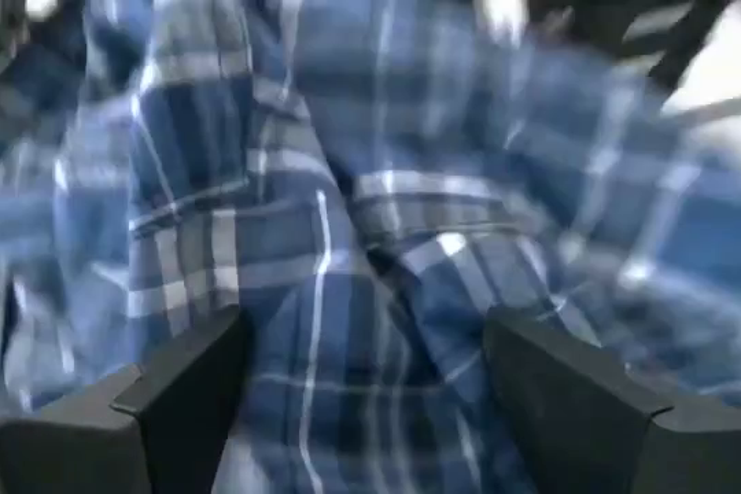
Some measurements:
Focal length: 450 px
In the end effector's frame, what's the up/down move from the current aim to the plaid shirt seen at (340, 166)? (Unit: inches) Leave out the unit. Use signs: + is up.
1.4
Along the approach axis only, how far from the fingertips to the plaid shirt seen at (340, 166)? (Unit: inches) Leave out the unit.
0.9
